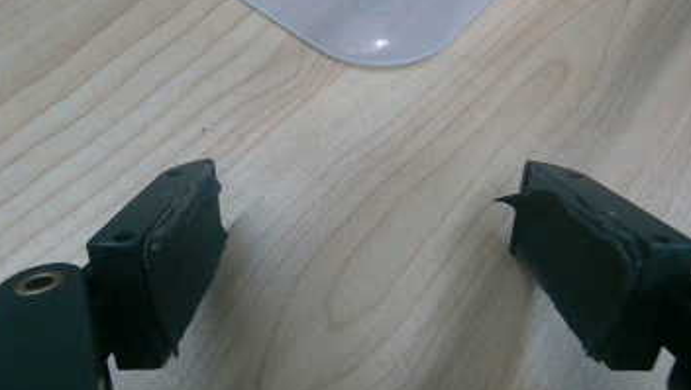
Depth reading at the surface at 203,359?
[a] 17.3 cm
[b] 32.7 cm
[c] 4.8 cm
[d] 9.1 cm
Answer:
[d]
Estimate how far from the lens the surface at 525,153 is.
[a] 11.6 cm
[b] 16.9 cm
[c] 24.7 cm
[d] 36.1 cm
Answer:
[a]
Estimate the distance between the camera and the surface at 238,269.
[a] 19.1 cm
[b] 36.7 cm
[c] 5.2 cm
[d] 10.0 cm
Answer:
[d]
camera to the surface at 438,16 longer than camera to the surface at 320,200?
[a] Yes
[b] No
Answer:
[a]
